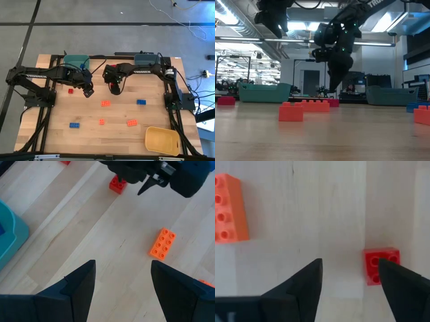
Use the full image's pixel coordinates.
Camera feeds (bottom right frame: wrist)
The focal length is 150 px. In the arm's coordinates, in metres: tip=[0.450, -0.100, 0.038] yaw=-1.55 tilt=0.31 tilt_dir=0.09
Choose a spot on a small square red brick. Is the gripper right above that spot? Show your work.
Small square red brick: pixel (372, 269)
Where the gripper would land: (345, 257)
Error right in the image ≈ 0.022 m
Error up in the image ≈ -0.007 m
Image right, in the arm's axes = (cos(yaw), sin(yaw)) = (cos(-1.55), sin(-1.55)) = (0.021, -1.000)
Image up, in the arm's axes = (-sin(yaw), cos(yaw)) = (1.000, 0.021)
Move = error right × image right + error up × image up = 0.022 × (0.021, -1.000) + (-0.007) × (1.000, 0.021) = (-0.007, -0.022) m
New position = tip + move = (0.450, -0.100) + (-0.007, -0.022) = (0.443, -0.122) m
Distance to move = √((-0.007)² + (-0.022)²) = 0.023 m
Lined up (within 0.02 m)? 0.023 ≥ 0.02, so no
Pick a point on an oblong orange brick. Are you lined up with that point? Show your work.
Oblong orange brick: pixel (220, 208)
Where the gripper would land: (345, 257)
Error right in the image ≈ -0.119 m
Error up in the image ≈ 0.048 m
Image right, in the arm's axes = (cos(yaw), sin(yaw)) = (cos(-1.55), sin(-1.55)) = (0.021, -1.000)
Image up, in the arm's axes = (-sin(yaw), cos(yaw)) = (1.000, 0.021)
Move = error right × image right + error up × image up = -0.119 × (0.021, -1.000) + 0.048 × (1.000, 0.021) = (0.046, 0.120) m
New position = tip + move = (0.450, -0.100) + (0.046, 0.120) = (0.496, 0.020) m
Distance to move = √(0.046² + 0.120²) = 0.129 m
Lined up (within 0.02 m)? 0.129 ≥ 0.02, so no
